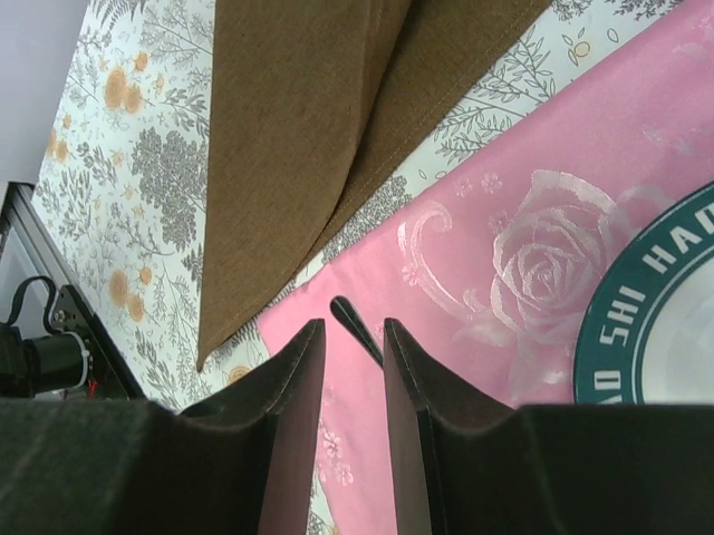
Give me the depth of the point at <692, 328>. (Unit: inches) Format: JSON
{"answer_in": 7.5}
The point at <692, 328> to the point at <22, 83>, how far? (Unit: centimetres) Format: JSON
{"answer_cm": 73.7}
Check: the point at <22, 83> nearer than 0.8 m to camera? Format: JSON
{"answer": true}
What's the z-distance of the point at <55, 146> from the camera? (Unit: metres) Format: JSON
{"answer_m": 0.567}
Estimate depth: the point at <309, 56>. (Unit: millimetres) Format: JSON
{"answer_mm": 320}
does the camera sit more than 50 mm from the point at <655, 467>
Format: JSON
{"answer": false}
